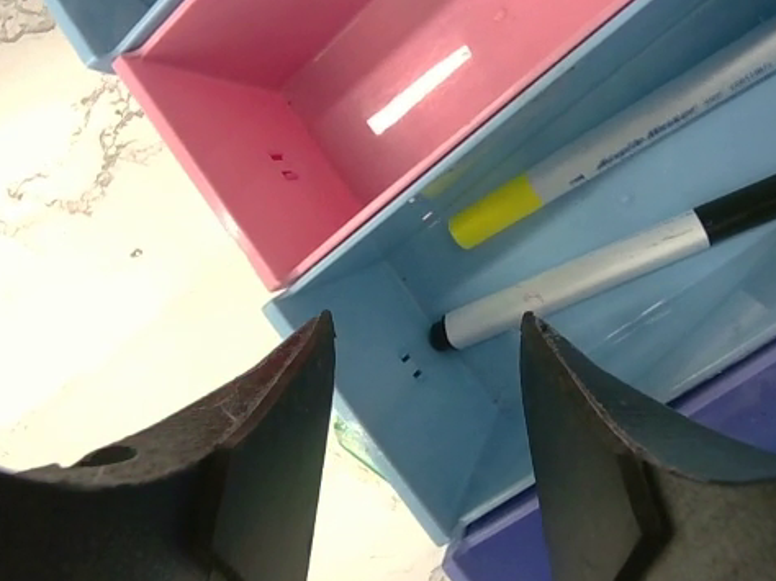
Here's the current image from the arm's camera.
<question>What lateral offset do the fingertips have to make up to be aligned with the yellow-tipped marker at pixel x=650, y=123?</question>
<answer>right by 68 mm</answer>
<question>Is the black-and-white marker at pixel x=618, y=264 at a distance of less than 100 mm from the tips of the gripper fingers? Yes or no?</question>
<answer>yes</answer>
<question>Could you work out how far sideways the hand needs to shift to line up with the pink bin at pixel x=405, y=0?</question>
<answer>left by 7 mm</answer>
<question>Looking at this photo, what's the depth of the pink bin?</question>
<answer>214 mm</answer>
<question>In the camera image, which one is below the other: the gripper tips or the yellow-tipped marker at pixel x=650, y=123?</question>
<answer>the gripper tips</answer>
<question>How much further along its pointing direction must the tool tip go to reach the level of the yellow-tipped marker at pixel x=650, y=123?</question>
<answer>74 mm</answer>
